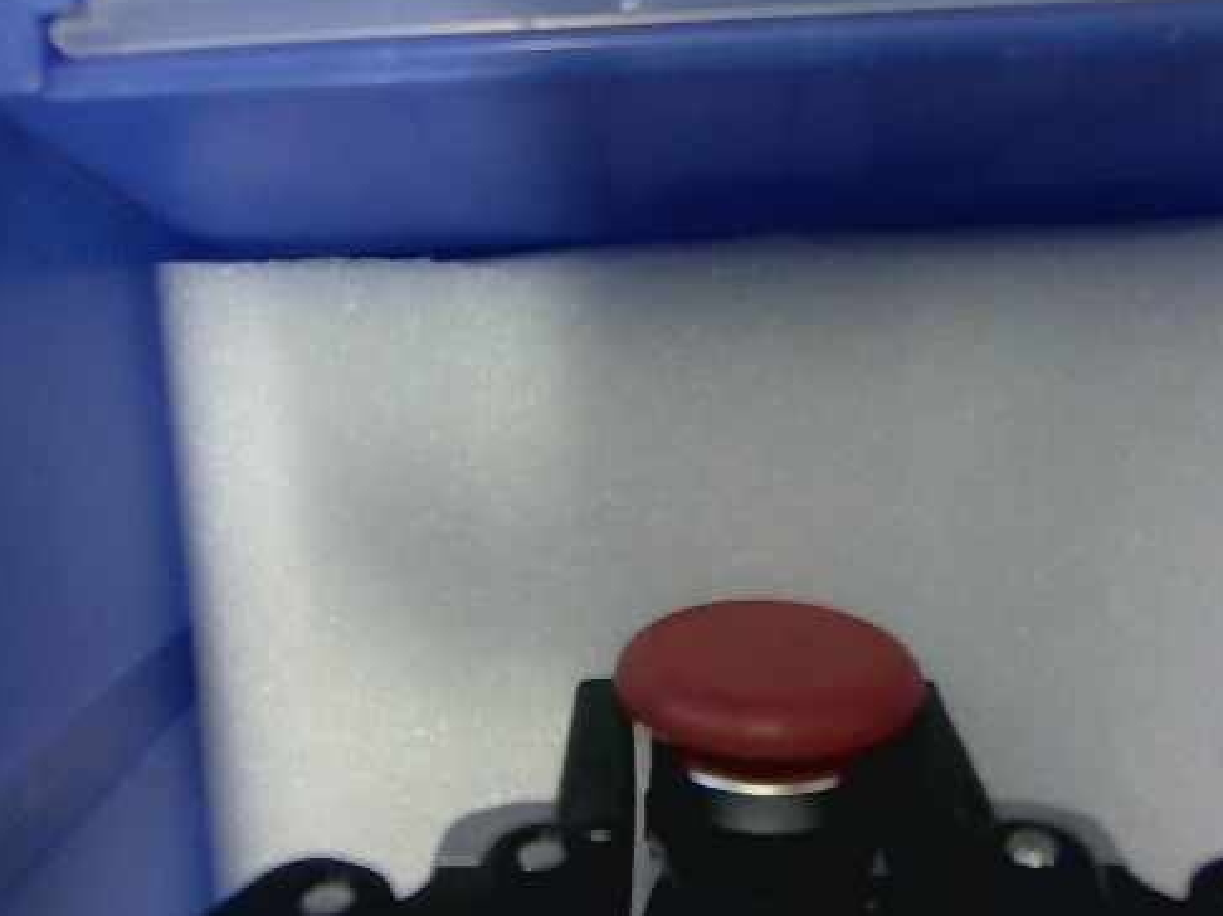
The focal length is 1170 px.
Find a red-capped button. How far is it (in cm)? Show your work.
Position in the image: (773, 678)
Edges: (614, 680), (923, 698)
Size in the image = √((923 - 614)² + (698 - 680)²) = 310 px
Real size ≈ 3.5 cm
Distance = focal length × real size / size in the image = 1170 × 3.5 / 310 = 13.2 cm
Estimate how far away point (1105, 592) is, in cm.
16.7
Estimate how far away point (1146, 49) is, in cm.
12.6
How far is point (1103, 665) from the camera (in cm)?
16.9
